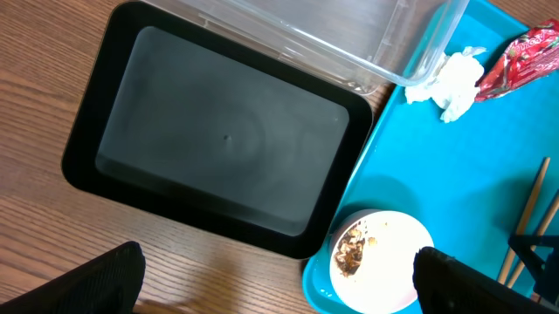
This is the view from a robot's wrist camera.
Distance from the jaw tips to the black tray seen at [218, 138] along the approach axis? A rough figure will do. Write numbers in words.
Answer:
Twenty-two centimetres
In the left-right direction, how far is the black tray seen at [218, 138] from the fingers? A rough figure will do. Write numbers in words.
Answer:
Left by seven centimetres
